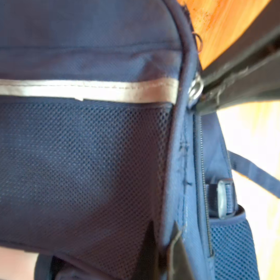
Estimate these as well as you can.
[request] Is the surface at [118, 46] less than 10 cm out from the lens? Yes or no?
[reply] Yes.
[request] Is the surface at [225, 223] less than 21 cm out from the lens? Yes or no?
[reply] Yes.
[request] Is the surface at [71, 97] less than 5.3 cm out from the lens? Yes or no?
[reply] No.
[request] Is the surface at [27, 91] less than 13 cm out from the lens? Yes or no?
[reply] Yes.
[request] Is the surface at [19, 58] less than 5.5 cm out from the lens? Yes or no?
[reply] No.
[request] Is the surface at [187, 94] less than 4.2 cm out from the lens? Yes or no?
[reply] No.
